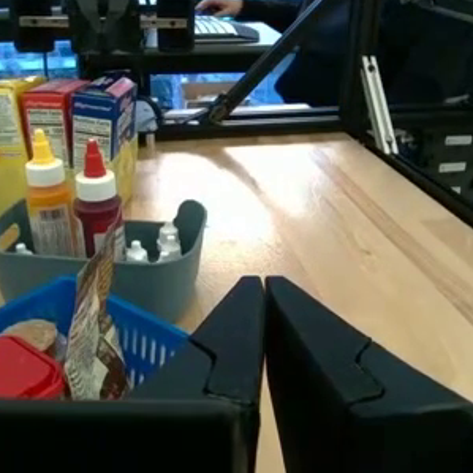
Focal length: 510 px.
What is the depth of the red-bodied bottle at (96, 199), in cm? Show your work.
Physical span ≈ 3.2 cm
Opposite edges: (74, 201), (120, 198)
Span in the image = √((120 − 74)² + (201 − 198)²) = 46 px
Distance = focal length × physical span ÷ span in the image = 510 × 3.2 ÷ 46 = 35.5 cm
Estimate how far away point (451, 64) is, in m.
0.824
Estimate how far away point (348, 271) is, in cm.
43.0
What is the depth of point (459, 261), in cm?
44.4
